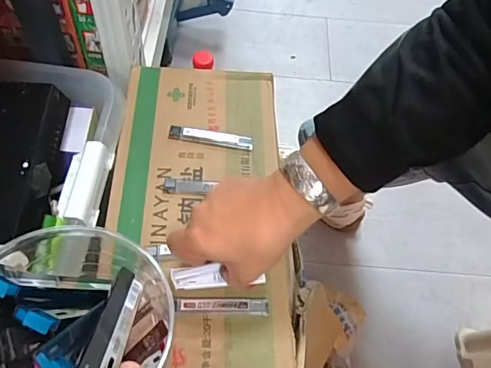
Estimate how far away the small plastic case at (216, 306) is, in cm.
42.2
